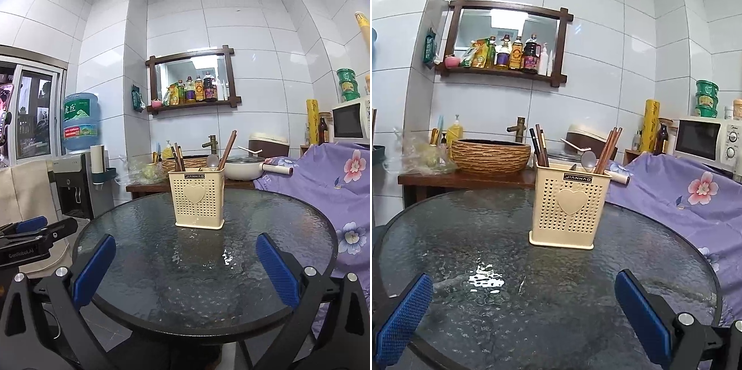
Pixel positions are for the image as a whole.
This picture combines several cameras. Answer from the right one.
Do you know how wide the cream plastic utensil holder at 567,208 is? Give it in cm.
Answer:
approx. 13.3cm
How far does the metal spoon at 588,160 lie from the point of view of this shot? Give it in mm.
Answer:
approx. 455mm
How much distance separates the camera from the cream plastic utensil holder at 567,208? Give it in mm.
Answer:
approx. 424mm
